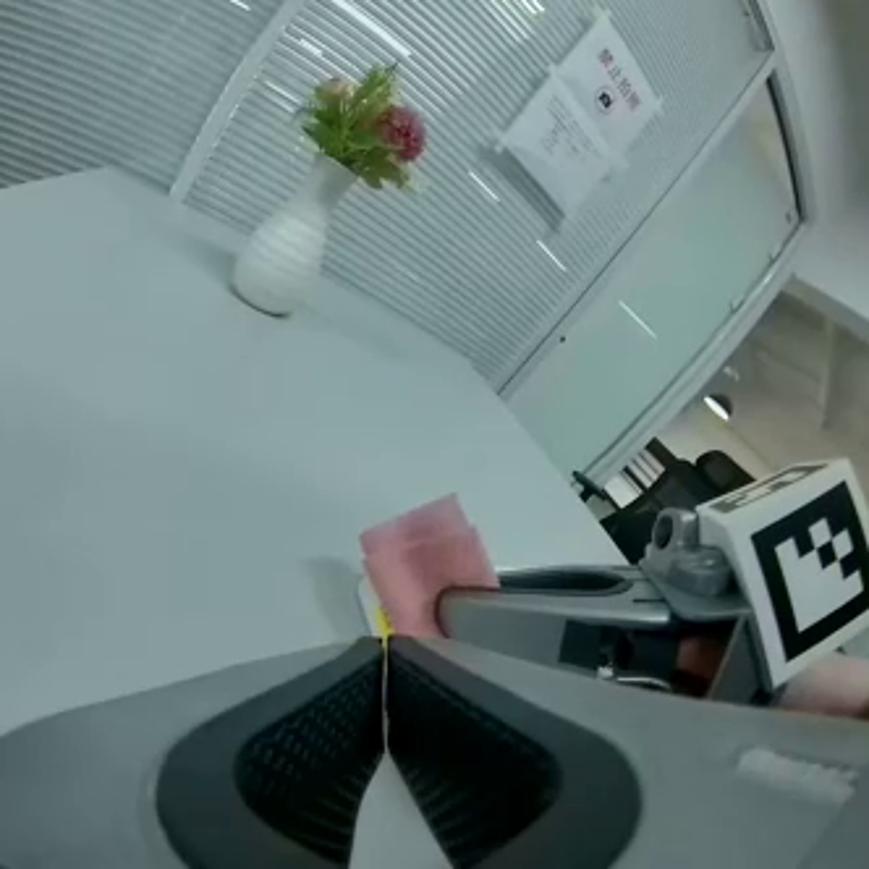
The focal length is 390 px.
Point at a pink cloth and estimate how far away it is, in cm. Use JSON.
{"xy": [425, 556], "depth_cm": 19.1}
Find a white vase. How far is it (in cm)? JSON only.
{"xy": [278, 265], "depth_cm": 43.8}
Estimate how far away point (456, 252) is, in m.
0.98
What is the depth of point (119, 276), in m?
0.33
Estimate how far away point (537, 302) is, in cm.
117.0
